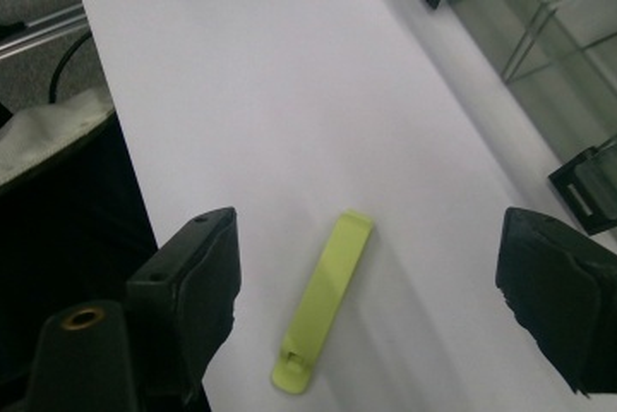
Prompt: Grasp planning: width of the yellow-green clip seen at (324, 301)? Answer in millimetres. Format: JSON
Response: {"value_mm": 13}

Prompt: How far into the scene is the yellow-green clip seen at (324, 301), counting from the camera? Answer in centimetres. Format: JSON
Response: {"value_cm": 13.1}

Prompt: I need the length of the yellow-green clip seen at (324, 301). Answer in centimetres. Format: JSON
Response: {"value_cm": 6.7}

